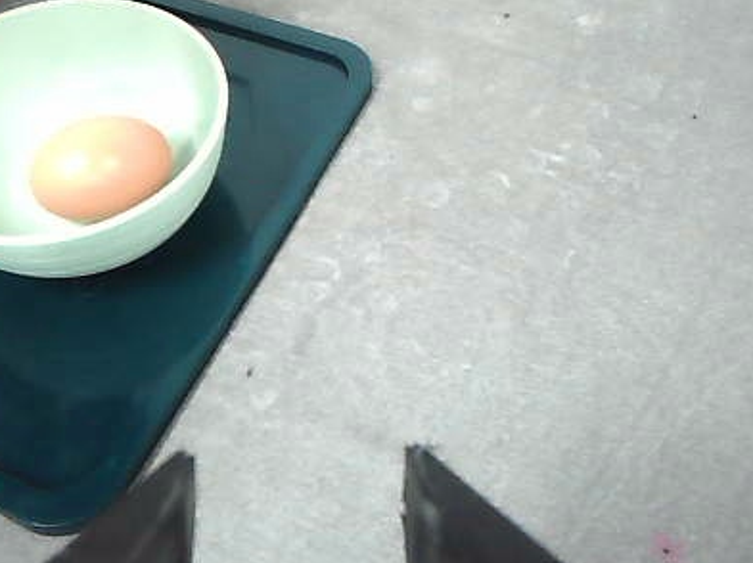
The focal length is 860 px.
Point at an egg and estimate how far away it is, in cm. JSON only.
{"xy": [102, 165], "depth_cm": 34.9}
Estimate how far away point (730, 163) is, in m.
0.386
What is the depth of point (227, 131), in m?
0.411
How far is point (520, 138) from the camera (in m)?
0.401
